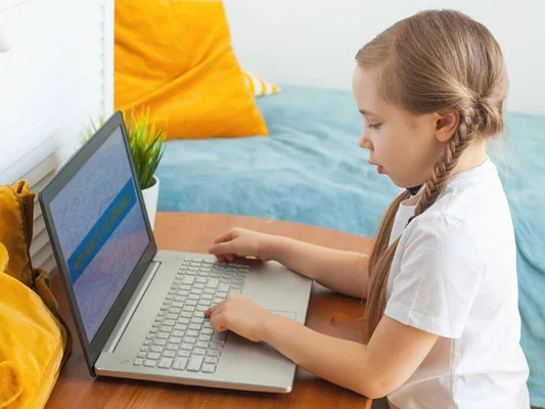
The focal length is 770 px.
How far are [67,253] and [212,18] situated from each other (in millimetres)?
1566

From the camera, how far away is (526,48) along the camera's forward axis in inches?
104

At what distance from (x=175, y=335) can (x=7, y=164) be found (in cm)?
33

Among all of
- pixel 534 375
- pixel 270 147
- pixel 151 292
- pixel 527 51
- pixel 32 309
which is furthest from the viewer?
pixel 527 51

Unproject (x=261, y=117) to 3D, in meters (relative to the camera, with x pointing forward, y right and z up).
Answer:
(2.30, -0.03, 0.26)

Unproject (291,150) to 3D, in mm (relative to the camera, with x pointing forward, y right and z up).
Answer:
(2178, 55, 153)

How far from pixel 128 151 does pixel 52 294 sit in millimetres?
262

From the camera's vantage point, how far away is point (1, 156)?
1.04 metres

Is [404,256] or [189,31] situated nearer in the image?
[404,256]

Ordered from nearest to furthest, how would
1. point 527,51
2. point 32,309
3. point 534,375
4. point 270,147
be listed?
point 32,309, point 534,375, point 270,147, point 527,51

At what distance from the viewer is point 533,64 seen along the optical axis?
2.67 m

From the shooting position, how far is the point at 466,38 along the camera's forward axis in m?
1.03

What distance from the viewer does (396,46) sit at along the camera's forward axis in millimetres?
1044

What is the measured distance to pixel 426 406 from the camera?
3.59 feet

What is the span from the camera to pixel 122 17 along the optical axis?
2.20 meters

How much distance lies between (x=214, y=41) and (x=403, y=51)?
139 cm

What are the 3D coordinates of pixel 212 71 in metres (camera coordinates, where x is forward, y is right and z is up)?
(2.33, -0.18, 0.41)

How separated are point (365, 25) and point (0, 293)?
83.9 inches

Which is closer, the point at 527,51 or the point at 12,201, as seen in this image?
the point at 12,201

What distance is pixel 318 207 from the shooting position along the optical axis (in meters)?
1.87

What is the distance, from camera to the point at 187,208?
1835 millimetres

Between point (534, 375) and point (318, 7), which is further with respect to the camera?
point (318, 7)

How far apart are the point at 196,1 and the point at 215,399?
5.46 feet
